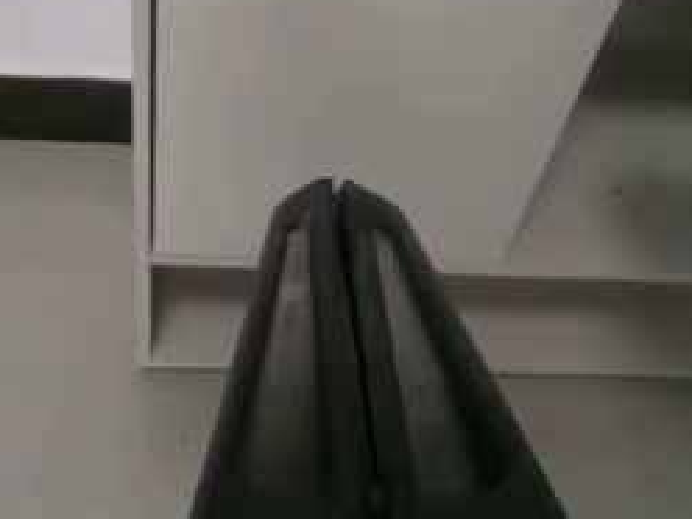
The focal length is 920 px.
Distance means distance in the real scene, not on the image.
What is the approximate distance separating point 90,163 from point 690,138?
358mm

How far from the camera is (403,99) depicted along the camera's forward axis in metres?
0.36

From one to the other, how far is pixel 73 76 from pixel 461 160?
0.27 m

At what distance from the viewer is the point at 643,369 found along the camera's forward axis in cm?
55.7

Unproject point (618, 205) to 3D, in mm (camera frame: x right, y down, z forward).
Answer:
(141, -29, 490)

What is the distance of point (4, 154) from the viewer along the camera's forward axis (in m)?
0.55

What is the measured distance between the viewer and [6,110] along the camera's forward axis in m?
0.55

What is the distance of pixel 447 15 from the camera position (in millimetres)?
335

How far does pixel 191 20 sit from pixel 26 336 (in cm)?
24.3

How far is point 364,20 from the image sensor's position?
332 mm

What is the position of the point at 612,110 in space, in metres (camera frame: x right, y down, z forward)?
(0.149, -0.086, 0.528)

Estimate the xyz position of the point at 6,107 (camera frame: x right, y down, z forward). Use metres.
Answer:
(-0.214, -0.096, 0.544)

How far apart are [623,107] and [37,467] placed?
0.38 m

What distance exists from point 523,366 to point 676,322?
0.353ft

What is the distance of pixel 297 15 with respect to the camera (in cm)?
32.6

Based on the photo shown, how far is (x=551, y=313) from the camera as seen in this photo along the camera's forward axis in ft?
1.81

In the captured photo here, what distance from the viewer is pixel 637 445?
53.0 cm
